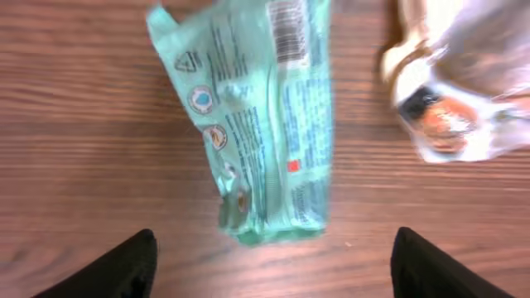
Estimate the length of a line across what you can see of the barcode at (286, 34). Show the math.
Real size ≈ 1.4 cm
Endpoints: (273, 35), (305, 33)
Apparent size = sqrt((305 - 273)^2 + (35 - 33)^2) = 32 px
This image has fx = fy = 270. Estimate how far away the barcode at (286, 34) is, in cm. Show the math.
Depth = focal length * real size / apparent size = 270 * 1.4 / 32 = 11.8 cm
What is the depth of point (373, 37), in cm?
13.4
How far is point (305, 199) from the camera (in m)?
0.135
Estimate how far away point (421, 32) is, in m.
0.122
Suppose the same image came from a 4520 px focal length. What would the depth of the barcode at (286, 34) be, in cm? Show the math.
Depth = focal length * real size / apparent size = 4520 * 1.4 / 32 = 197.8 cm
